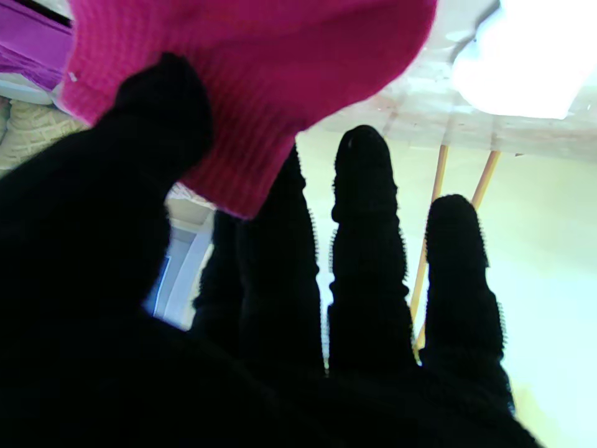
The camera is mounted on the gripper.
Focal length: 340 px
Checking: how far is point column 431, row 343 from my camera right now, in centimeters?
About 12.2 cm from the camera.

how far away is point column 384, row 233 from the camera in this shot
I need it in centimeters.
Point column 384, row 233 sits about 11.6 cm away.

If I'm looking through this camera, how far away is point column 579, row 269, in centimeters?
Its depth is about 42.3 cm.

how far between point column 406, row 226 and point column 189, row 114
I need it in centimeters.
The distance is about 49.1 cm.

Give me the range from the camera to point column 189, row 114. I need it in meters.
0.081 m or so.

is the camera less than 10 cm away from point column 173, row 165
yep

